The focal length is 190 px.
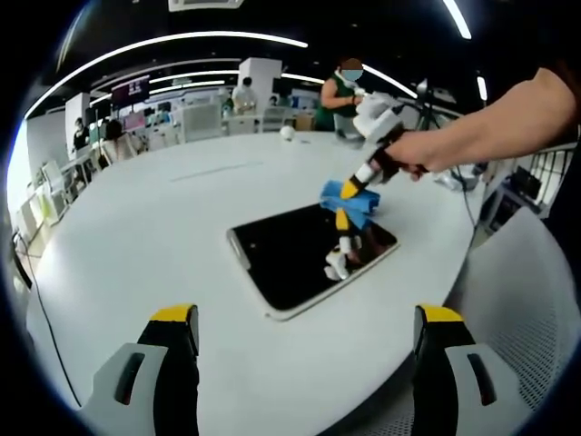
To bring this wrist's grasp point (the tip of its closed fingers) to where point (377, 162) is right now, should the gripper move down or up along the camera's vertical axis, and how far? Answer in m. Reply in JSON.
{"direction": "up", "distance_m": 0.145}

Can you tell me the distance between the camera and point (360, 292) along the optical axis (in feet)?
0.69

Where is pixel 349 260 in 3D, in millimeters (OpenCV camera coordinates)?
(65, 50, 249)

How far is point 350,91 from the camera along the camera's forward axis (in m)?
1.34

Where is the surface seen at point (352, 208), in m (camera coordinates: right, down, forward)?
(0.095, -0.026, 0.346)

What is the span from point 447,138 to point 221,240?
35.6 centimetres

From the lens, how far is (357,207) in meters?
0.34

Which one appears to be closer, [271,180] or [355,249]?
[355,249]

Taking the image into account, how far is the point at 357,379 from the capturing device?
12.4 centimetres

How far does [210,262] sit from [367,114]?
0.32 m

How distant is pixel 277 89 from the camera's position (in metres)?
3.50

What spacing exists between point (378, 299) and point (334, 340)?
0.08 meters

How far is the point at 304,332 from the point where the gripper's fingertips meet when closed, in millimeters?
69

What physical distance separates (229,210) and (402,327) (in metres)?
0.32

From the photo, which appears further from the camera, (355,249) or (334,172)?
(334,172)

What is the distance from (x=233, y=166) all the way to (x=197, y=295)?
1.453 feet

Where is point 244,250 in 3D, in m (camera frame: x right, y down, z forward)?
(-0.075, 0.037, 0.248)

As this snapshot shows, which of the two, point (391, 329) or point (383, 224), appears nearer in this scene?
point (391, 329)

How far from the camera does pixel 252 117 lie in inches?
102.68

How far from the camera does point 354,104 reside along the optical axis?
132.4 cm

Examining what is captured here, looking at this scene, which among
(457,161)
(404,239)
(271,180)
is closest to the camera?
(457,161)

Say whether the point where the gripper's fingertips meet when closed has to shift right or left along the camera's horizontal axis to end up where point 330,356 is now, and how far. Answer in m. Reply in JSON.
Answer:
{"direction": "right", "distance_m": 0.030}

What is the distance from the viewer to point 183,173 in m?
0.49

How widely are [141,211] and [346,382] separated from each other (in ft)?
1.49

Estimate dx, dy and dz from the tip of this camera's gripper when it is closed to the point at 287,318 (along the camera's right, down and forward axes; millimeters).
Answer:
(-11, 45, 51)

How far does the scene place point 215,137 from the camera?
5.993 feet

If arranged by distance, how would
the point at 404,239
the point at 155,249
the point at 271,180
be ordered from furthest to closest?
1. the point at 271,180
2. the point at 404,239
3. the point at 155,249
